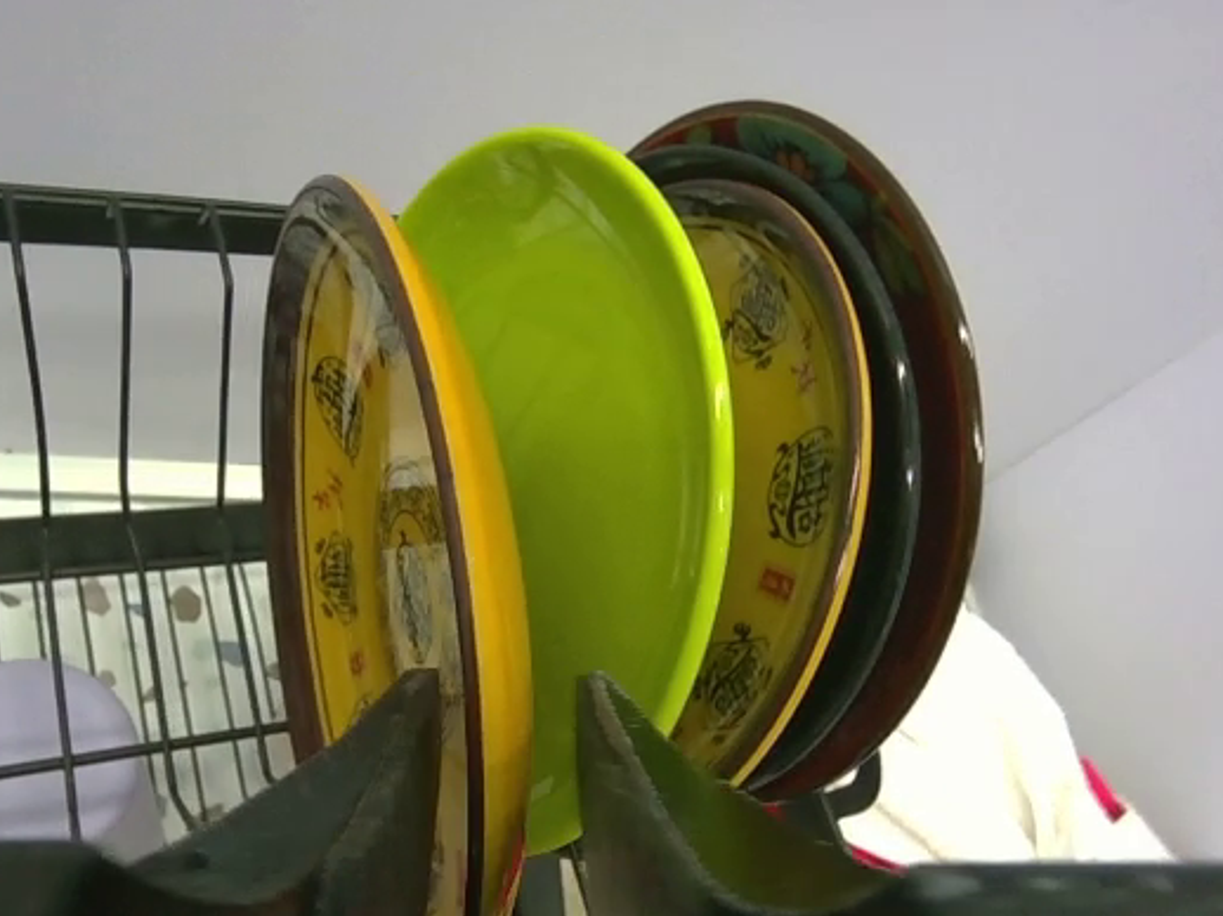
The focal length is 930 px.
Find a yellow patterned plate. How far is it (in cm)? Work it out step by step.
Pixel: (801, 383)
Edge pixels: (765, 191), (775, 741)
Size in pixels = √((775 - 765)² + (741 - 191)²) = 550 px
Real size ≈ 10.5 cm
Depth = focal length · real size / size in pixels = 930 · 10.5 / 550 = 17.8 cm
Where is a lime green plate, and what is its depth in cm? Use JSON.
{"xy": [558, 258], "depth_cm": 18.5}
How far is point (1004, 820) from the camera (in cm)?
44.0
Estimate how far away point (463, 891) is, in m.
0.13
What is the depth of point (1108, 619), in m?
0.62
